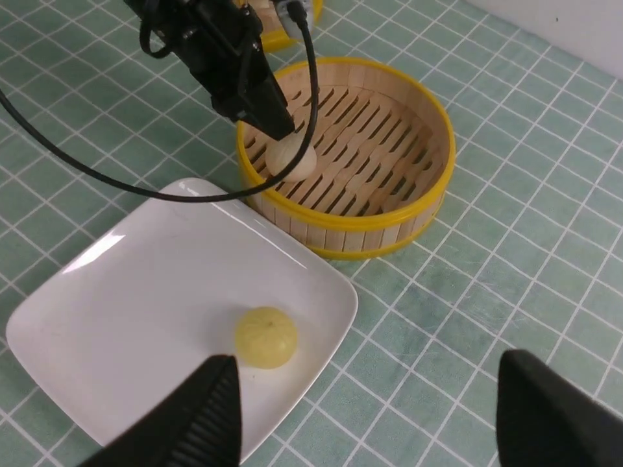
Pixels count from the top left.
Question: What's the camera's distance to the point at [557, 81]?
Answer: 74.7 cm.

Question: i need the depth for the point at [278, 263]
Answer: 57.8 cm.

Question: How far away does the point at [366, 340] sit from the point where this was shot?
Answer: 54.4 cm.

